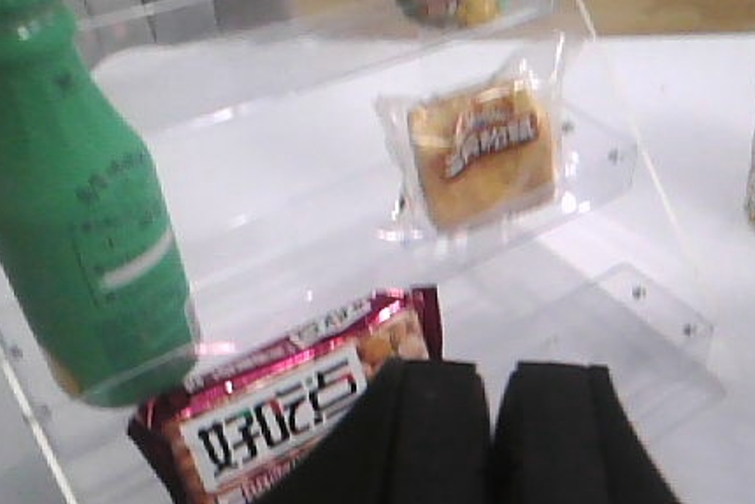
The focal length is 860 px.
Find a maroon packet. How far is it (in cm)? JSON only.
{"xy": [227, 432], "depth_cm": 36.1}
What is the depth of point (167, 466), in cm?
35.5
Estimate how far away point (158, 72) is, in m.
0.390
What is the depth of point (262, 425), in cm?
36.9
